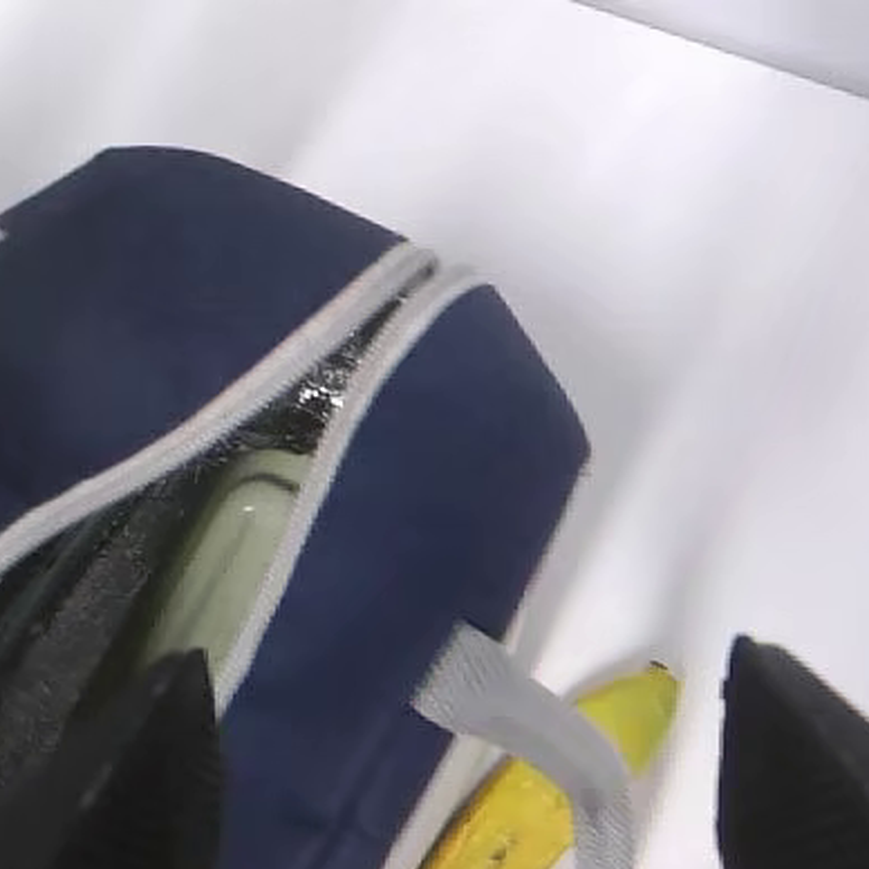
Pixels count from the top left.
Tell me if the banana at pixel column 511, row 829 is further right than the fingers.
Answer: yes
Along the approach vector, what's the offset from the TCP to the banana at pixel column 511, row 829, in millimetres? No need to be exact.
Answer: 196
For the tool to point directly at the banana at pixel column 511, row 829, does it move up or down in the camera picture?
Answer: down
